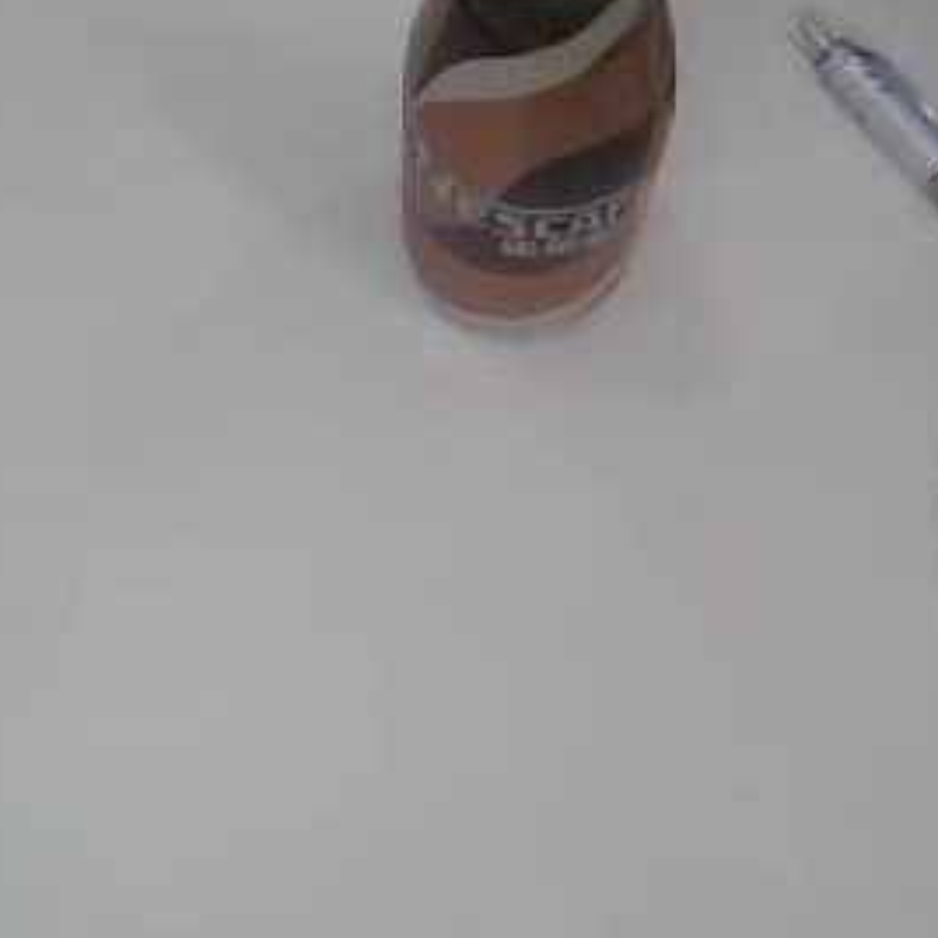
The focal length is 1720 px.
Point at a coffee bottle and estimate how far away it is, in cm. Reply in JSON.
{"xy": [540, 78], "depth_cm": 32.6}
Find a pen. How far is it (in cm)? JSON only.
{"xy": [859, 78], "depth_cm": 44.4}
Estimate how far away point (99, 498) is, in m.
0.41
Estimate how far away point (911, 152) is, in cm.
44.3
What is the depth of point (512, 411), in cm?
42.1
